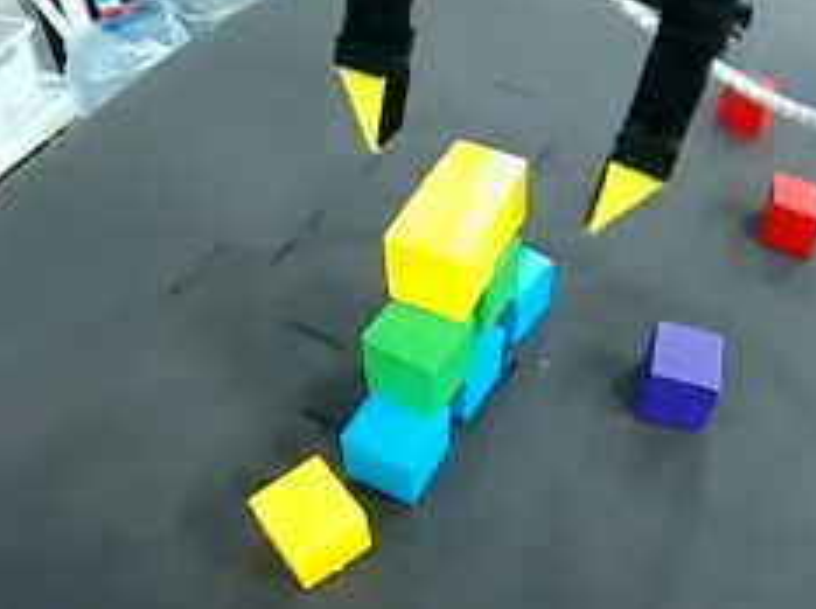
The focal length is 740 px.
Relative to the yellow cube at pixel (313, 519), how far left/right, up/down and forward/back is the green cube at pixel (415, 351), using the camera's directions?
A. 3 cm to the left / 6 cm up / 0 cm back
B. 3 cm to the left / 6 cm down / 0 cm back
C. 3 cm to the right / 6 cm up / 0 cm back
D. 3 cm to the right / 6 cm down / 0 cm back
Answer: C
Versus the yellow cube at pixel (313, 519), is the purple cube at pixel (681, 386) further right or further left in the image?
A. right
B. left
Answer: A
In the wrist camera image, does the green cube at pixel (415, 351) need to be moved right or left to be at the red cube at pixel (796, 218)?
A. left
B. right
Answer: B
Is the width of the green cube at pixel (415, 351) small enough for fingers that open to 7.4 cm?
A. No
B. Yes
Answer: B
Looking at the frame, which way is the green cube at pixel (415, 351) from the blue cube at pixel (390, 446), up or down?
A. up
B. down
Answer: A
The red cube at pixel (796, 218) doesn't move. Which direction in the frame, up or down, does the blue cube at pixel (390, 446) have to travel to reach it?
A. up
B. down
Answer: A
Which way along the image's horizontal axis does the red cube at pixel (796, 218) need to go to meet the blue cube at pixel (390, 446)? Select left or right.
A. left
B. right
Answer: A
